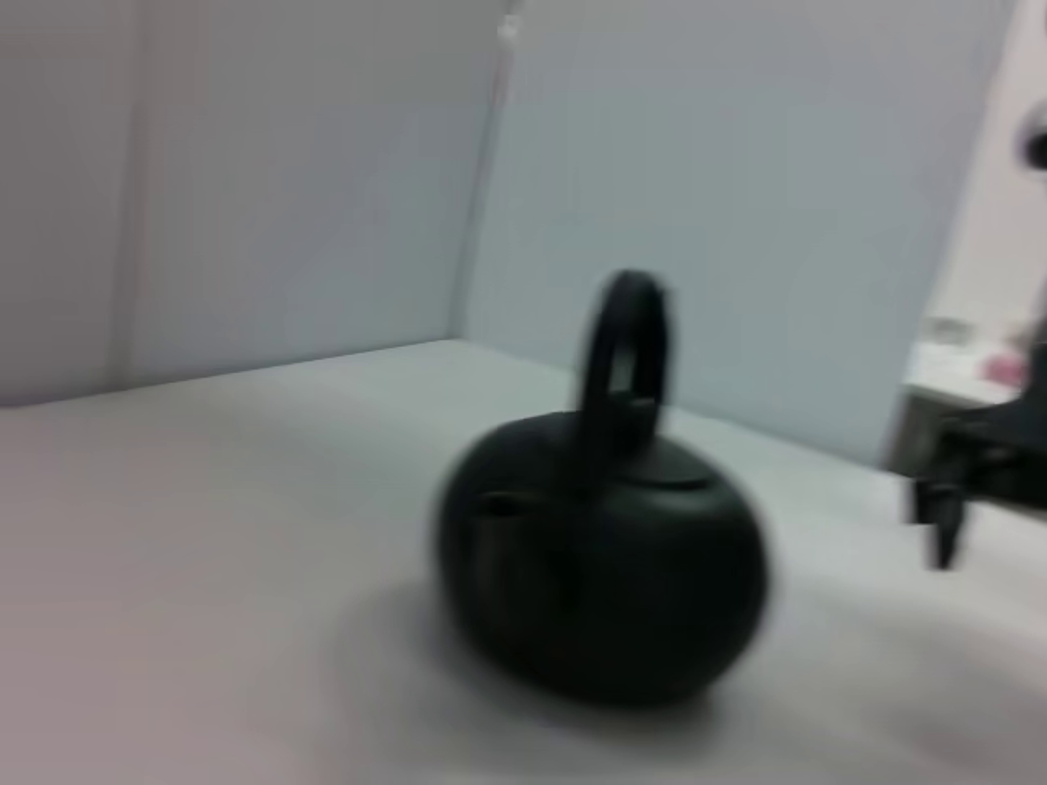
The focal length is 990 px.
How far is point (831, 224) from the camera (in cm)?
80.6
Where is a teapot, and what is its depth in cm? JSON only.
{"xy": [602, 555], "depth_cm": 33.2}
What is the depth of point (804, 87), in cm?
79.9
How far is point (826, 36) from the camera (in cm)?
78.7
